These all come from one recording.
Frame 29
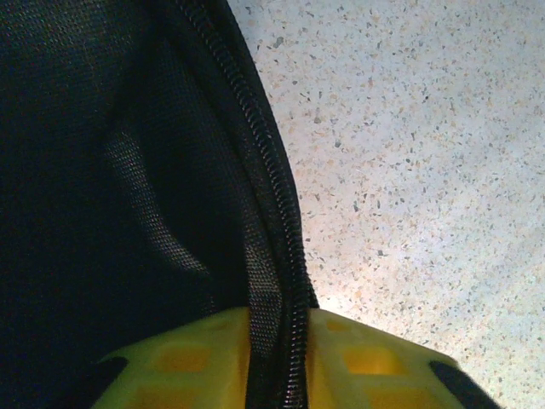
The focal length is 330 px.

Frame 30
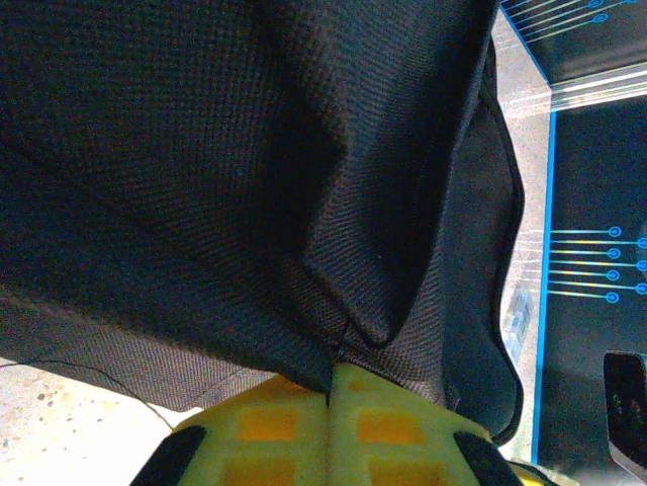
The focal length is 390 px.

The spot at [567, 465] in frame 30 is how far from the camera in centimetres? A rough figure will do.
67 centimetres or so.
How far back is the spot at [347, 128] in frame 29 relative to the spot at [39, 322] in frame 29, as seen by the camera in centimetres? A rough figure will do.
6 centimetres farther.
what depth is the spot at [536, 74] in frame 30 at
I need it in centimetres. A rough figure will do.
Around 62 centimetres.
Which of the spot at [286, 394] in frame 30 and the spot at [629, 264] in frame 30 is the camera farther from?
Looks like the spot at [629, 264] in frame 30.
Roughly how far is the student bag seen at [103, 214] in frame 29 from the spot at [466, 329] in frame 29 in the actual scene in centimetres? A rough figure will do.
~23 centimetres
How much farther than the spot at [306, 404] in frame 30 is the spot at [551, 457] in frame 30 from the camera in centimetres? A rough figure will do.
Around 61 centimetres deeper.
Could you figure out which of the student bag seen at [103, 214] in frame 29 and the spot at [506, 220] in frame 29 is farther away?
It would be the spot at [506, 220] in frame 29.
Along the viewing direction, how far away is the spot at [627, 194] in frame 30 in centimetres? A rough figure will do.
Looks like 65 centimetres.
